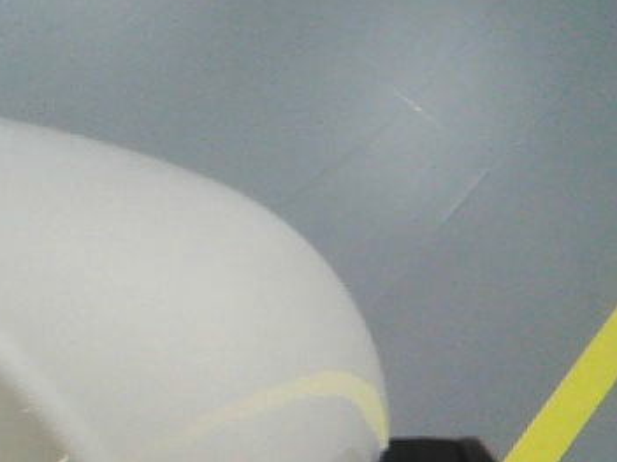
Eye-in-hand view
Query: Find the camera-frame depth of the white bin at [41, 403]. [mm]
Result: 75 millimeters
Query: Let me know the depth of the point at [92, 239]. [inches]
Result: 3.7 inches
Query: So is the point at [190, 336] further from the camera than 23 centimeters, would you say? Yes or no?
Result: no
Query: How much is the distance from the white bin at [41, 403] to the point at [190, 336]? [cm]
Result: 2.4 centimeters
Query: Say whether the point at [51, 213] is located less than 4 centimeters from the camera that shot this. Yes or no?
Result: no
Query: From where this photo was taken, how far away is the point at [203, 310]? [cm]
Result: 10.0 centimeters
